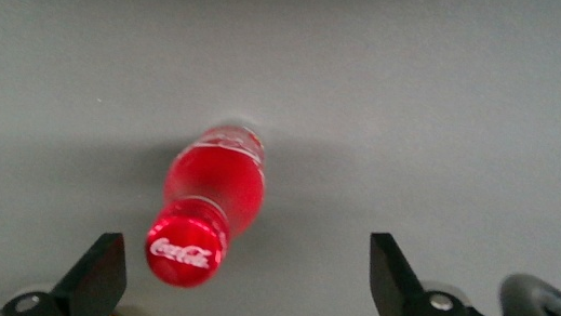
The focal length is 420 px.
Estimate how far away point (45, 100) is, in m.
0.320
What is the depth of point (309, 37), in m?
0.321
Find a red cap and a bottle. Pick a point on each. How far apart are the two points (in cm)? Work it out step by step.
Red cap: at (188, 238), depth: about 13.4 cm
Bottle: at (204, 199), depth: about 14.9 cm
Difference in the image plane: about 0.9 cm
Depth difference = 14.9 - 13.4 = 1.5 cm
Total distance = sqrt(difference in the image plane^2 + depth difference^2) = sqrt(0.9^2 + 1.5^2) = 1.7 cm
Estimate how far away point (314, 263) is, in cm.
32.8
